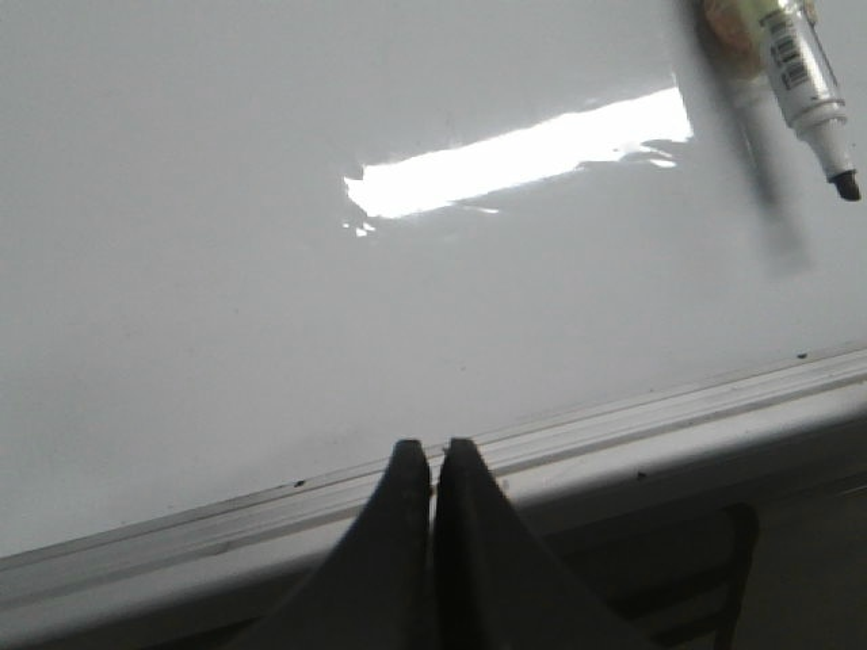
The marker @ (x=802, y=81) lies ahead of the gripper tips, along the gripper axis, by 0.093 m.
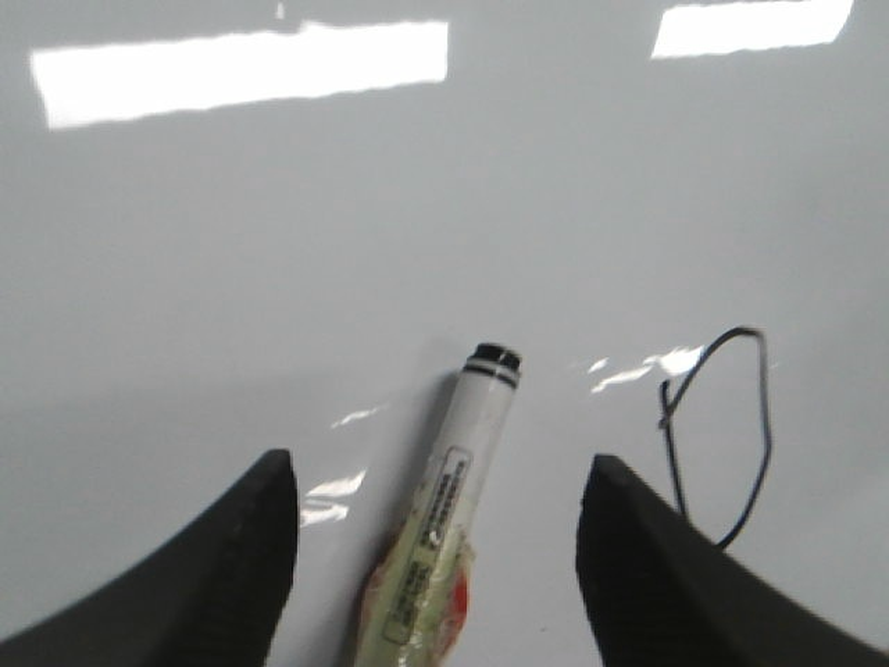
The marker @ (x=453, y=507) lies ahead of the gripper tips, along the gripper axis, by 0.041 m.
